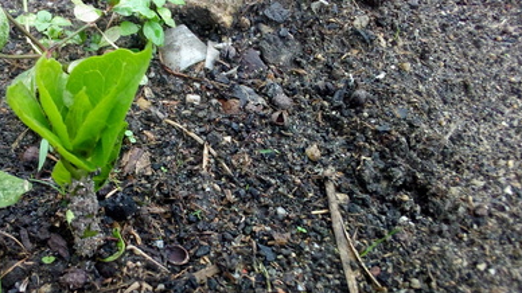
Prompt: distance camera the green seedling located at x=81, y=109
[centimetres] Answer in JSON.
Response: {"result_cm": 37.1}

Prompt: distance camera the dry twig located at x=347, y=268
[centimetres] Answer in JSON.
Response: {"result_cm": 43.2}

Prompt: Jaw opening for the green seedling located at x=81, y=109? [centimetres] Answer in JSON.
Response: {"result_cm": 8.0}

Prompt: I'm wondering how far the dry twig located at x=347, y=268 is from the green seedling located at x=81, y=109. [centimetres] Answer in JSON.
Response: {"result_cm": 17.6}

